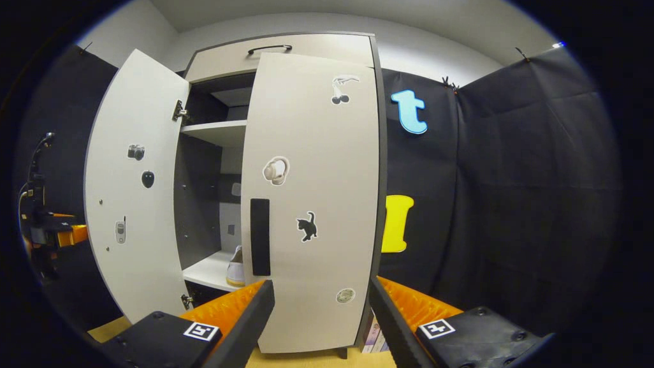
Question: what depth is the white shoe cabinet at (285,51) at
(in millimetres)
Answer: The depth is 410 millimetres.

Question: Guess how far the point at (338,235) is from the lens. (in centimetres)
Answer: It's 38.6 centimetres away.

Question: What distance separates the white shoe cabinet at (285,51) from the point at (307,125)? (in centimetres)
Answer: Roughly 26.2 centimetres.

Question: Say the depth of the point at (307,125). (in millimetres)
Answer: I'd estimate 390 millimetres.

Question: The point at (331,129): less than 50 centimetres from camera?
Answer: Yes.

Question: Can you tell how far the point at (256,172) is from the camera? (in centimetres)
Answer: 37.5 centimetres from the camera.

